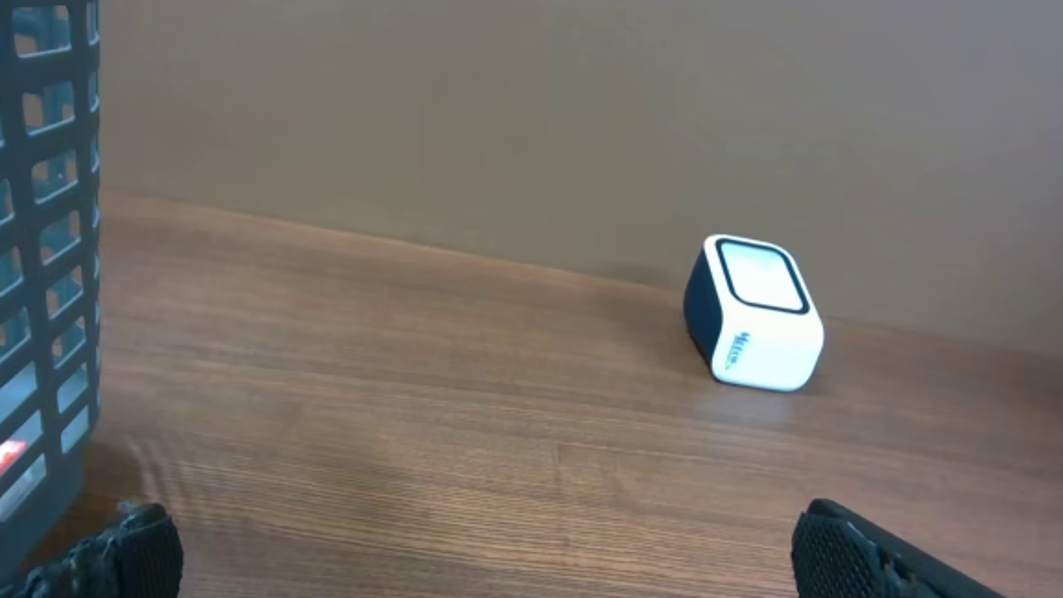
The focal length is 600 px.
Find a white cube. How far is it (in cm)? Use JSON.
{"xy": [753, 322], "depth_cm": 47.6}
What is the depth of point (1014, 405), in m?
0.559
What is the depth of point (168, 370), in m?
0.383
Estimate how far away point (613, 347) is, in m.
0.515
